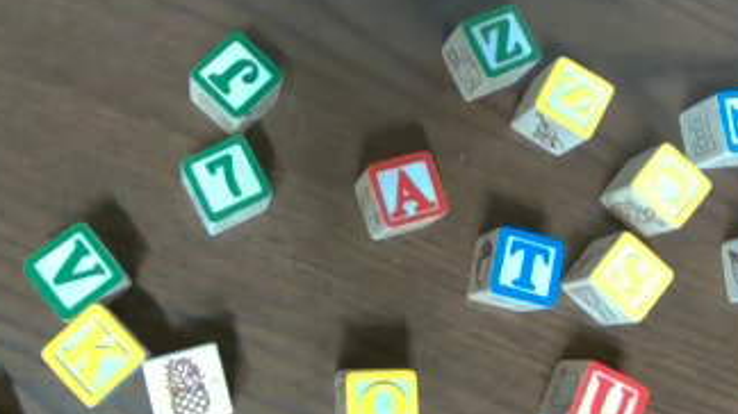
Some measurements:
Working up from the photo's lower edge, would the pineapple-picture cube at 183,376 be met sooner than the yellow-faced cube at 657,189?
yes
A sideways reach starts at the yellow cube at 96,353 and ends at the yellow-faced cube at 657,189. Which image direction is that, left or right?
right
A scanner reads this picture one horizontal line at a time, beginning with the bottom line. Which of the yellow cube at 96,353 or the yellow-faced cube at 657,189 does it reach first?
the yellow cube
To bring the yellow-faced cube at 657,189 into the middle of the view after focusing on the pineapple-picture cube at 183,376, should I tell the operator to pan left or right?
right
To bring the yellow cube at 96,353 to the middle of the view, should the viewport pan right or left?
left
